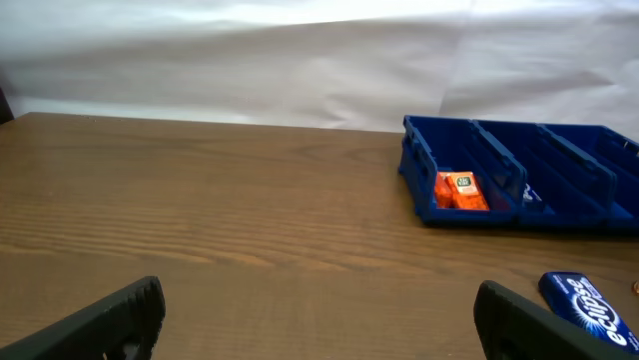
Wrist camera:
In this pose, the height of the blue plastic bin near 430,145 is 3.2 in.
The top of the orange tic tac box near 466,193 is 1.8 in above the work surface.
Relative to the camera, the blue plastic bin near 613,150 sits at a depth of 17.5 in.
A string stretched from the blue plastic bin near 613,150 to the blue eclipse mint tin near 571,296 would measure 11.5 in.
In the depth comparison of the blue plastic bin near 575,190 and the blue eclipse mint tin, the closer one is the blue eclipse mint tin.
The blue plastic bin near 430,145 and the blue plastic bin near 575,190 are 7.2 in apart.
